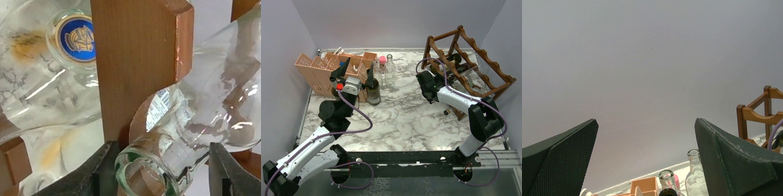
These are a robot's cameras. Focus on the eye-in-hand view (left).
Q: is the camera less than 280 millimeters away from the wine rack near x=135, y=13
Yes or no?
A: Yes
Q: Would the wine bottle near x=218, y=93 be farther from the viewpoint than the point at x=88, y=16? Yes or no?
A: No
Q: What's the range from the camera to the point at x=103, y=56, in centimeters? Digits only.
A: 13.5
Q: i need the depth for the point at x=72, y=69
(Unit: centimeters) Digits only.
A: 19.2
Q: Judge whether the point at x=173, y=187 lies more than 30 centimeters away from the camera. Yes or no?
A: No
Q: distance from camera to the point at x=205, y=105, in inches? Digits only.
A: 6.3
